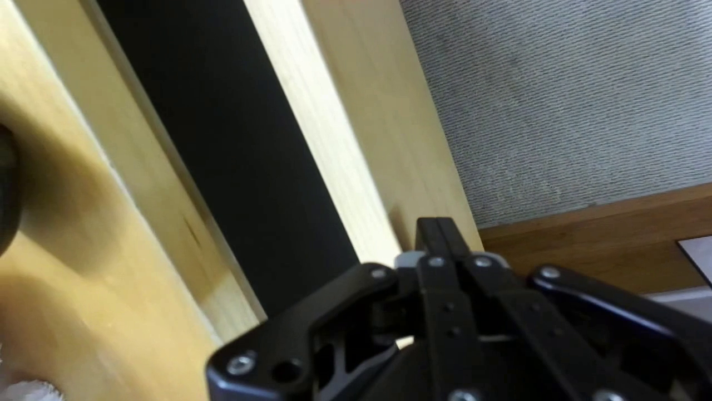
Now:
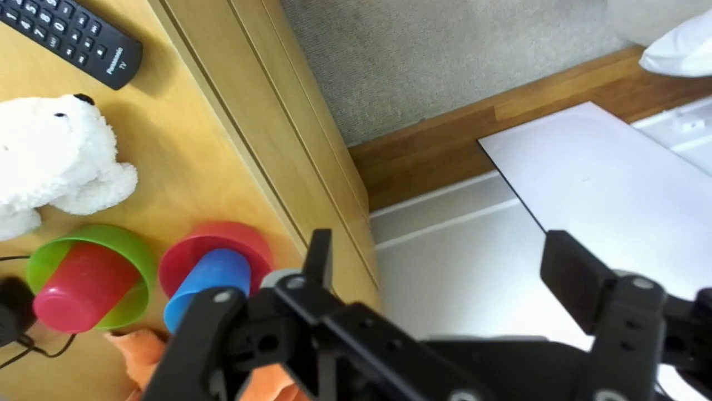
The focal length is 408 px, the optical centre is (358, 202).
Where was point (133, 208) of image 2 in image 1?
out of view
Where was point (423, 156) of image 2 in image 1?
[586, 251]
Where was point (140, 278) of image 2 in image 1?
out of view
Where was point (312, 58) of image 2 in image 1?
[447, 114]
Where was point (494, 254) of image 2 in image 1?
out of view
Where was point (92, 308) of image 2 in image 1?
out of view
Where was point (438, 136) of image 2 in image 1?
[614, 227]
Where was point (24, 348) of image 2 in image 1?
out of view
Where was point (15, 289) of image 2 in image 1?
out of view
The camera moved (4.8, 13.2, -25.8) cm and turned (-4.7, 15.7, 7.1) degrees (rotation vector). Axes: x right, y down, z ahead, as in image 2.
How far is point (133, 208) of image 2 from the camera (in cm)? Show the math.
In image 1: out of view, so can't triangulate
Depth by eye ≈ 44.3 cm
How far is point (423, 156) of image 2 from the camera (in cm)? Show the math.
In image 1: (586, 251)
Lens distortion: small
With the camera's turn undone = (586, 251) rotated by (4.7, -15.7, -7.1) degrees = (457, 195)
Disparity in y = 195 - 156 = 39 px
Pixels from centre = 195 - 202 = -7 px
Depth = (focal length × move down - pixels from centre × move ahead) / disparity = (408 × 13.2 - (-7) × (-25.8)) / 39 = (5385.6 - 180.6) / 39 = 5205 / 39 = 133.5 cm
